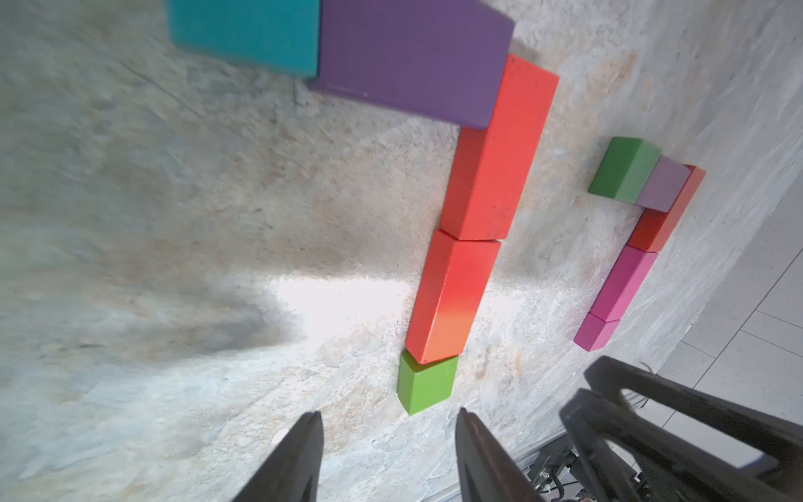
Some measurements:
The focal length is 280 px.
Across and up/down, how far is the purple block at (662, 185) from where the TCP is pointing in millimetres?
170mm to the right / 49mm up
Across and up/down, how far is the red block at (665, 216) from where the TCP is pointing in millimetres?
196mm to the right / 25mm up
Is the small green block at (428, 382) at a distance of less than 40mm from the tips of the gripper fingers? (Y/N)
N
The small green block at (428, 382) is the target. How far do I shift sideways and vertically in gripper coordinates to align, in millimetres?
19mm to the right / 27mm down
